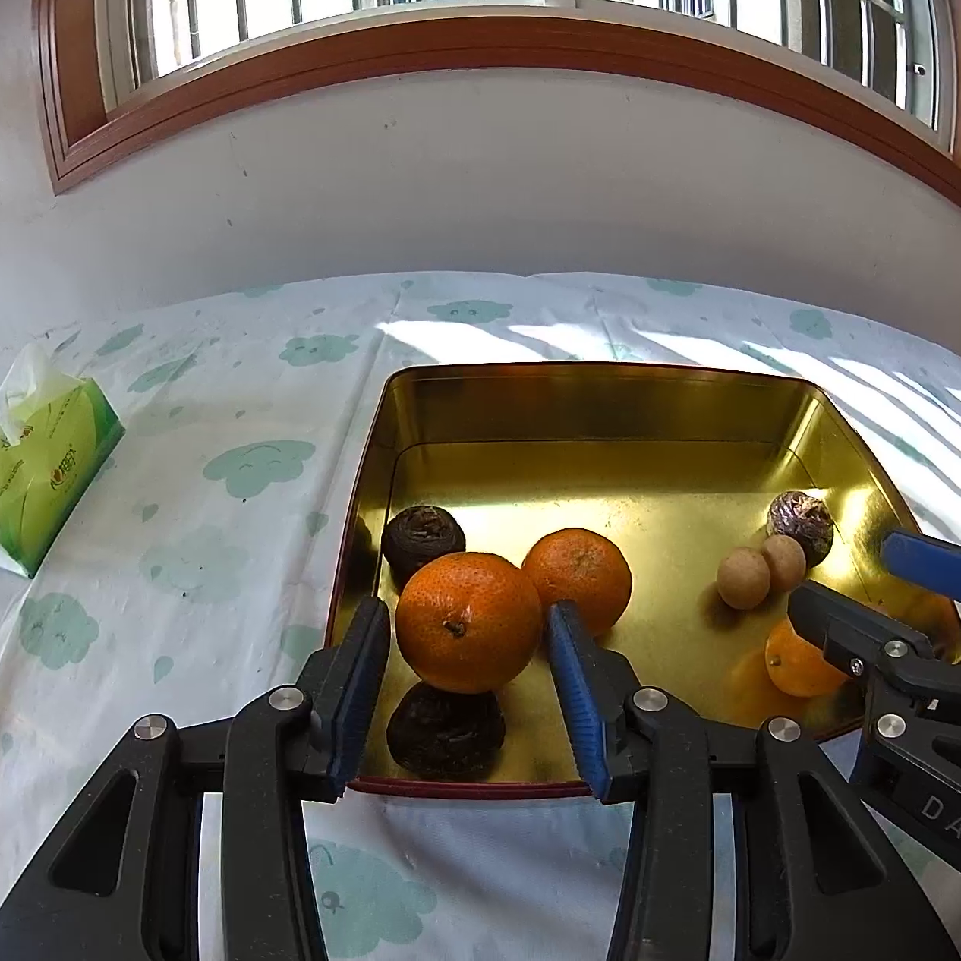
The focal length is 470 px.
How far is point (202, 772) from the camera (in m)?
0.062
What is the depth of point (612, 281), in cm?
39.5
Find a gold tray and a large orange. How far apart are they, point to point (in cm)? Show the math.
Gold tray: at (672, 462), depth ≈ 23.2 cm
Large orange: at (469, 623), depth ≈ 10.7 cm
Offset in the image plane ≈ 11.8 cm
Depth offset = 23.2 - 10.7 = 12.5 cm
Total distance = sqrt(offset in the image plane^2 + depth offset^2) = sqrt(11.8^2 + 12.5^2) = 17.2 cm
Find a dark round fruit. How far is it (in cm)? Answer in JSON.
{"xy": [444, 736], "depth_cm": 12.1}
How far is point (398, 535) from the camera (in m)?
0.182
